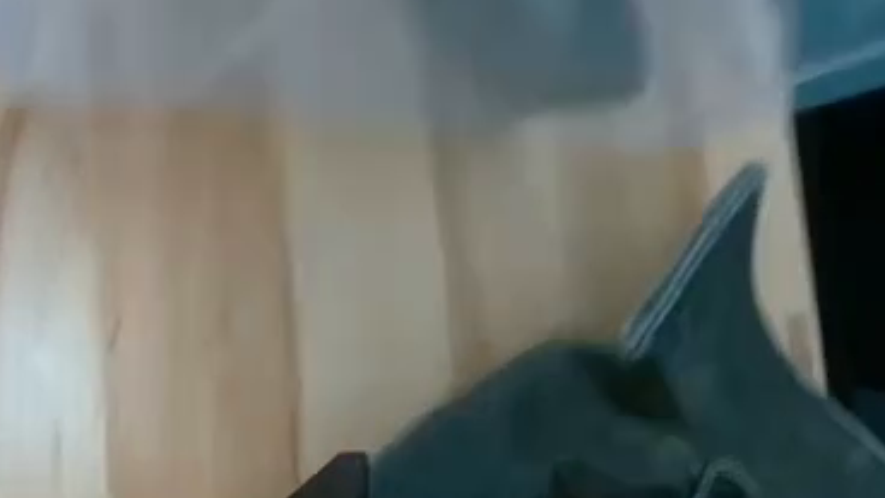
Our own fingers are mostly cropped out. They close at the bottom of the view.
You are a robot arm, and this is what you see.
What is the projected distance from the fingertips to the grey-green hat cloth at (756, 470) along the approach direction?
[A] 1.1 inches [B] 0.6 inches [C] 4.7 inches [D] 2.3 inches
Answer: [C] 4.7 inches
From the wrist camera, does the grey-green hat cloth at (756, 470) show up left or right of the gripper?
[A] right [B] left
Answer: [A] right
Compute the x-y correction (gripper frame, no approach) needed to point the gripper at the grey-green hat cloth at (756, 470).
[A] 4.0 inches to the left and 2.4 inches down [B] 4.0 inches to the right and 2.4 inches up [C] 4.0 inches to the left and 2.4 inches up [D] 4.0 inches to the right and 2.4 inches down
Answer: [D] 4.0 inches to the right and 2.4 inches down
